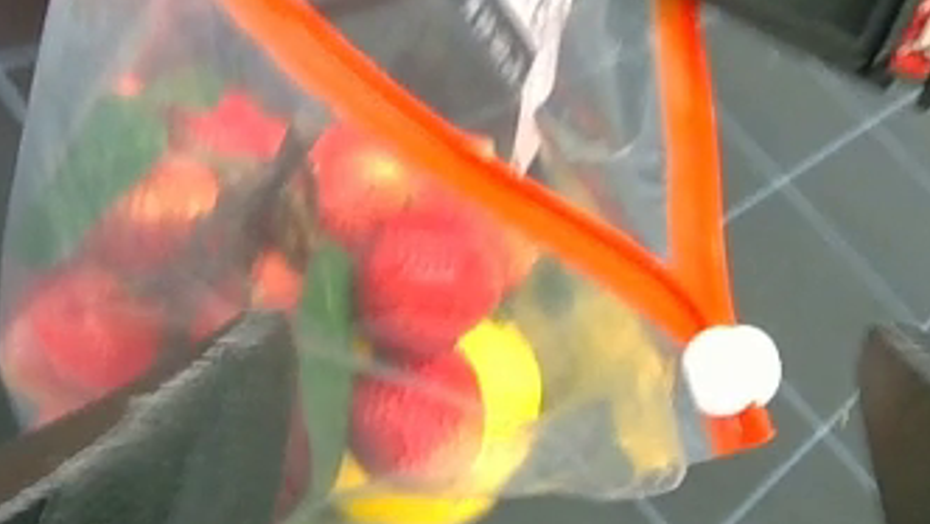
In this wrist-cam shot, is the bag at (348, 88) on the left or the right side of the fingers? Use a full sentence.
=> To bring the tool in line with the bag at (348, 88), nudge it left.
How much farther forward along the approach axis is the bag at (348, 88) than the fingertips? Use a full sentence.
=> For the fingertips to be even with the bag at (348, 88), the arm must advance 0.053m.
